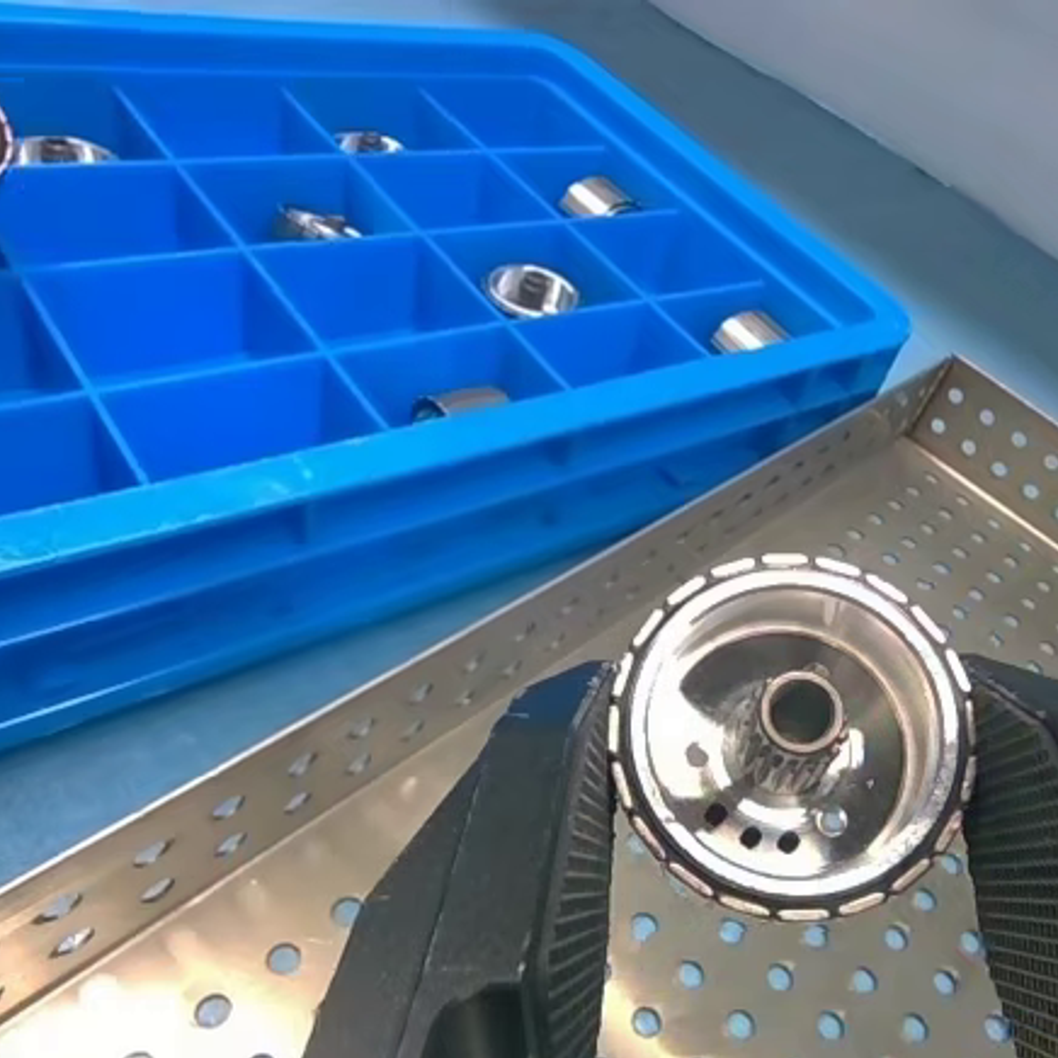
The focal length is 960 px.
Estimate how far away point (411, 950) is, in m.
0.061
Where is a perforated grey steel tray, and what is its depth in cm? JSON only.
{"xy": [115, 1008], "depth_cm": 17.7}
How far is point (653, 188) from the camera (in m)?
0.387
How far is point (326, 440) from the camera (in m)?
0.262
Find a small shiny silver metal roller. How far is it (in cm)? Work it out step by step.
Position in the image: (595, 195)
Edges: (561, 198), (624, 193)
Apparent size = √((624 - 561)² + (198 - 193)²) = 63 px
True size ≈ 2.6 cm
Distance from the camera = focal length × true size / apparent size = 960 × 2.6 / 63 = 39.6 cm
